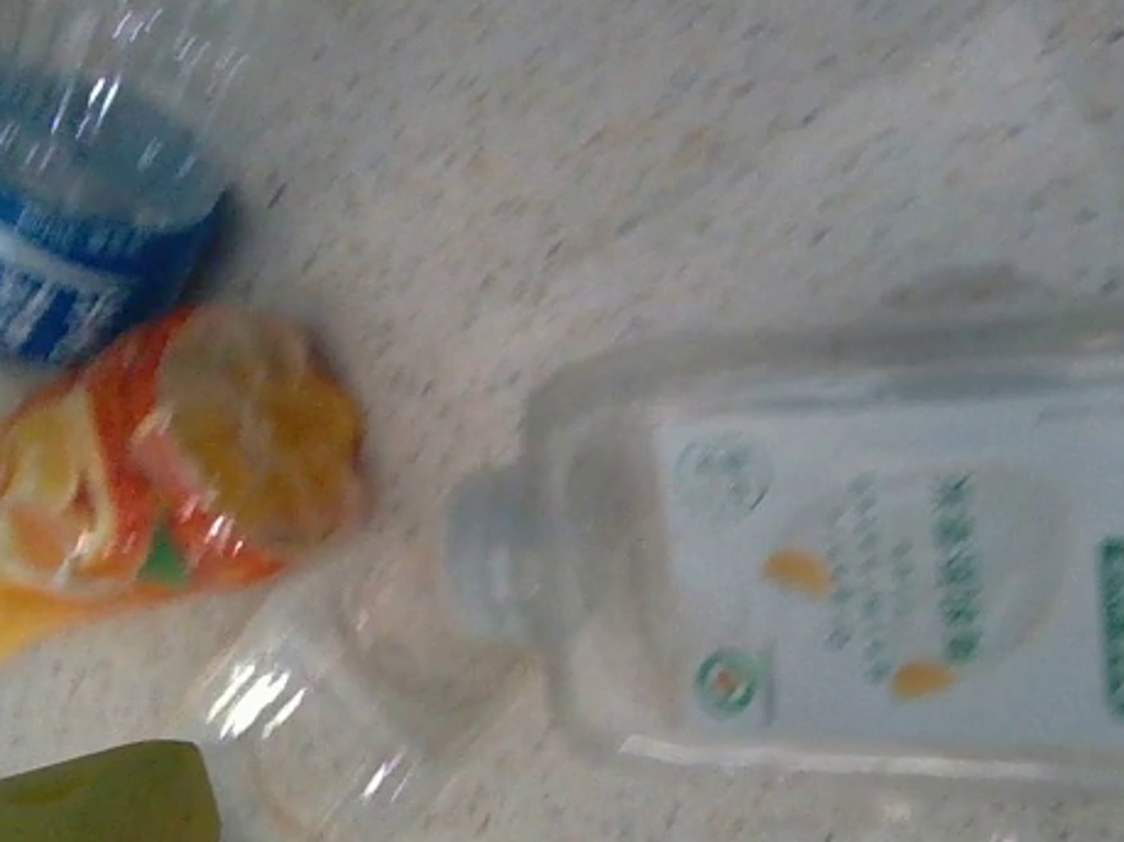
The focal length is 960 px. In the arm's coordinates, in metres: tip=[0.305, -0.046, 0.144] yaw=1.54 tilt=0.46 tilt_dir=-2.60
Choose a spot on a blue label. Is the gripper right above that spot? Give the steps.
Blue label: pixel (42, 236)
Where the gripper would land: (802, 589)
Gap right in the picture ≈ -0.165 m
Gap up in the picture ≈ 0.070 m
Picture right, in the arm's axes = (cos(yaw), sin(yaw)) = (cos(1.54), sin(1.54)) = (0.031, 1.000)
Picture up, in the arm's axes = (-sin(yaw), cos(yaw)) = (-1.000, 0.031)
Move = gap right · picture right + gap up · picture up = -0.165 · (0.031, 1.000) + 0.070 · (-1.000, 0.031) = (-0.075, -0.163) m
Target = tip + move = (0.305, -0.046) + (-0.075, -0.163) = (0.230, -0.209) m
Length of the move = √((-0.075)² + (-0.163)²) = 0.179 m
Lined up (within 0.02 m)? 0.179 ≥ 0.02, so no
